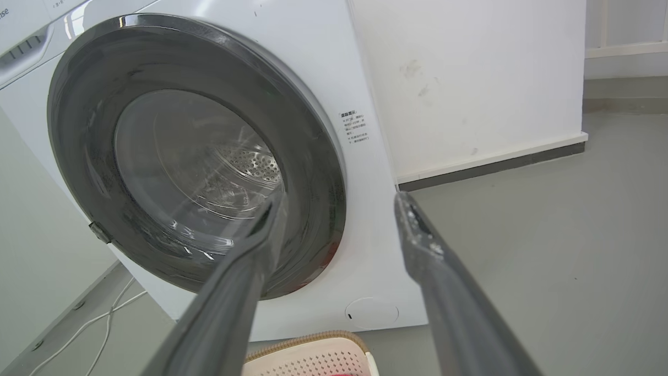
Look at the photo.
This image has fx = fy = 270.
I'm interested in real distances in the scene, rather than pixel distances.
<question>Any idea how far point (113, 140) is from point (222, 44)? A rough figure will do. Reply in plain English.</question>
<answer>29 cm or so.</answer>
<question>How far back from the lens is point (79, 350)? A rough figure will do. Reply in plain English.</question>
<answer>It's roughly 96 cm from the lens.</answer>
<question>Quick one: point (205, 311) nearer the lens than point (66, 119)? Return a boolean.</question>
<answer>true</answer>
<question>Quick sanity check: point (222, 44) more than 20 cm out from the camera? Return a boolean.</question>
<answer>true</answer>
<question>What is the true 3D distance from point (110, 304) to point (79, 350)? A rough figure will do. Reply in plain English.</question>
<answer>The distance is about 22 cm.</answer>
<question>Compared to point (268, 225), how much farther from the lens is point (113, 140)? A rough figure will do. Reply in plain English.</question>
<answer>Depth difference is 35 cm.</answer>
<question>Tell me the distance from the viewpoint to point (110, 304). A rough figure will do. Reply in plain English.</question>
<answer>Estimated at 116 cm.</answer>
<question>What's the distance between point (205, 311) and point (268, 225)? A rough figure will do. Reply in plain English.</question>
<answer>roughly 3 cm</answer>
